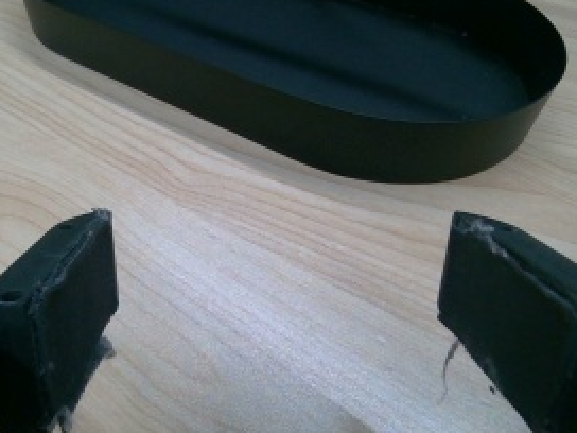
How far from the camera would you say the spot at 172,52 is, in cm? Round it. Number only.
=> 19
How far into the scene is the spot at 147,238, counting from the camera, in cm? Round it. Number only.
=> 16
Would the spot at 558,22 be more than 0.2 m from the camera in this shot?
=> yes
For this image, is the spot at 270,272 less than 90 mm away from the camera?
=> no
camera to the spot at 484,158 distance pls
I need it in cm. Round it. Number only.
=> 19
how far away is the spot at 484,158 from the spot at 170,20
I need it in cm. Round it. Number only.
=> 19
